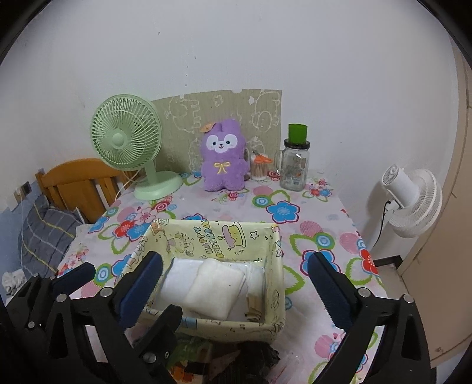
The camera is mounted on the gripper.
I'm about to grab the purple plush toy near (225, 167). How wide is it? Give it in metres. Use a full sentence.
The true width of the purple plush toy near (225, 167) is 0.124 metres.
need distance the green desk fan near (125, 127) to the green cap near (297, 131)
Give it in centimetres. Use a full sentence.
A straight line from the green desk fan near (125, 127) to the green cap near (297, 131) would be 43.5 centimetres long.
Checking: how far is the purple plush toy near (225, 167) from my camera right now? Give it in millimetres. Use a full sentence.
The camera is separated from the purple plush toy near (225, 167) by 505 millimetres.
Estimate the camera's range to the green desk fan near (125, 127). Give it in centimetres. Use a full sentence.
The green desk fan near (125, 127) is at a depth of 35.6 centimetres.
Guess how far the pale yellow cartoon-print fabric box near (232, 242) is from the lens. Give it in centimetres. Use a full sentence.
The estimated depth of the pale yellow cartoon-print fabric box near (232, 242) from the camera is 27.7 centimetres.
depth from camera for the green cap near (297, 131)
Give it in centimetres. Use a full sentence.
Measured from the camera, the green cap near (297, 131) is 42.9 centimetres away.
